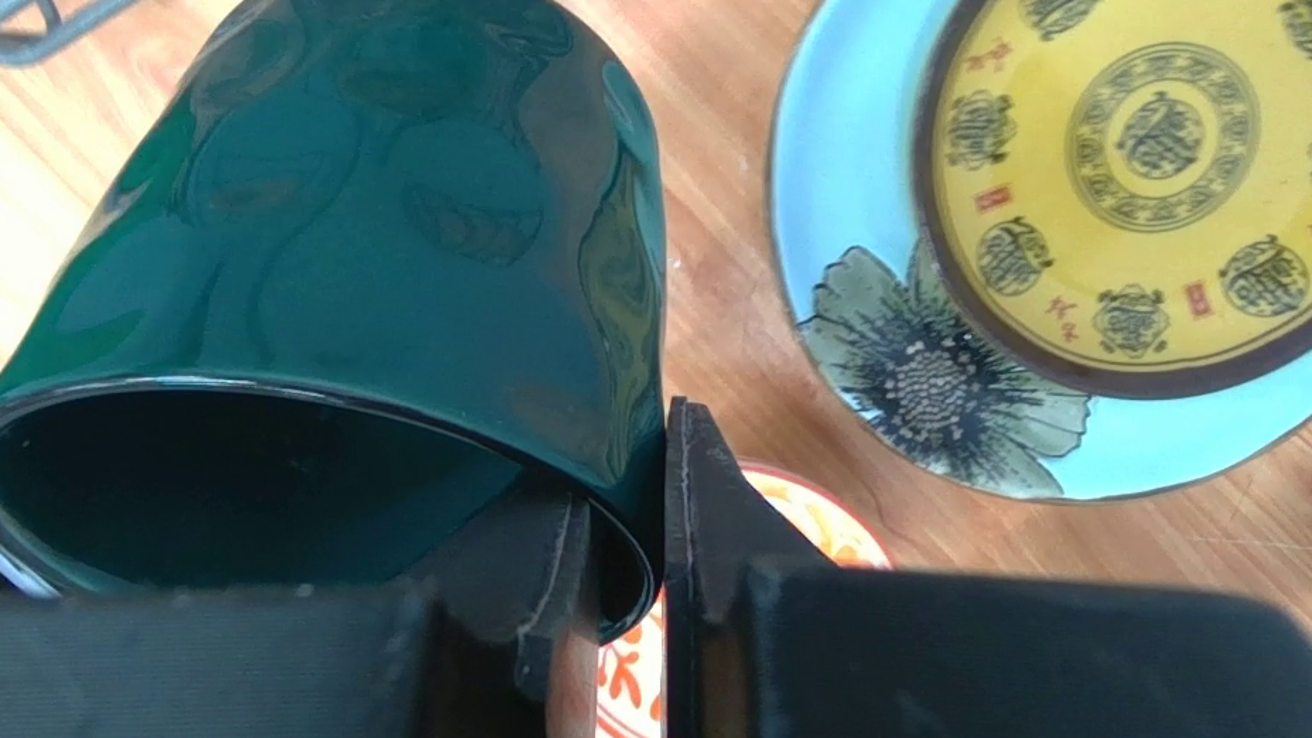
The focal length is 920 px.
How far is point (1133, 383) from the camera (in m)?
0.274
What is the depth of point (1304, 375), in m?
0.273
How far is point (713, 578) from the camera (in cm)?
7.5
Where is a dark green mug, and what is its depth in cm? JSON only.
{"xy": [340, 345], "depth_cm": 9.4}
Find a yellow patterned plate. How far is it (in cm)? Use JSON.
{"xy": [1188, 126], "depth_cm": 26.6}
